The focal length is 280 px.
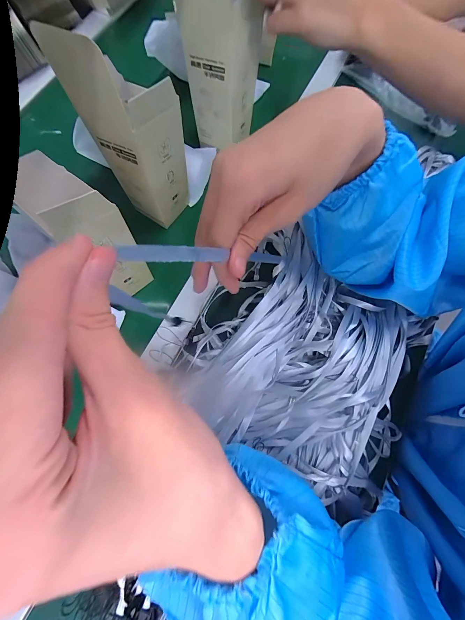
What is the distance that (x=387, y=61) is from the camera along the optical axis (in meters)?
0.307

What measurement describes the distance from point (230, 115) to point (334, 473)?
18.98 inches

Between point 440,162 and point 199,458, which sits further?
point 440,162

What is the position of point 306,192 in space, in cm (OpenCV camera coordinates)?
(4.6, -7.3, 17.2)

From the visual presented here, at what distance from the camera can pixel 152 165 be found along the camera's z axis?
0.322 m

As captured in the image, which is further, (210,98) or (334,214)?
(210,98)

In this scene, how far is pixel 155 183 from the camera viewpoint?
0.347 metres

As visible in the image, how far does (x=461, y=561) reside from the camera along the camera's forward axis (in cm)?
19.6

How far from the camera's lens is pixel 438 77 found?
0.997ft

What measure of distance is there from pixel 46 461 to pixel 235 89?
0.453 meters

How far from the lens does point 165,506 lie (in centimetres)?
8.6

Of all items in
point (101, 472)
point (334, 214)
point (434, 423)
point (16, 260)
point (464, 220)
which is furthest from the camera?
point (16, 260)

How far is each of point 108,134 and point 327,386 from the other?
356 mm

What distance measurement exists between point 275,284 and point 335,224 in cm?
9.8

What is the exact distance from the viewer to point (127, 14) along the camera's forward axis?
1.951 ft

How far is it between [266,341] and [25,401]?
26.9 cm

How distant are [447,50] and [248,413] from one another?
1.422 feet

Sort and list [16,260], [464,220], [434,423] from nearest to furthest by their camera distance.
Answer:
[464,220] → [434,423] → [16,260]

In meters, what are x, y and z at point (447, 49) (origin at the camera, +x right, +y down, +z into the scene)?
(0.219, -0.266, 0.284)

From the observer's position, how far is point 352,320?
0.334 meters

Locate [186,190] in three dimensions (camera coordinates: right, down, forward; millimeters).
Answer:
(-67, -173, 405)

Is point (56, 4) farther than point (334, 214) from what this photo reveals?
Yes

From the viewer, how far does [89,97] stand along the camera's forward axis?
251 mm
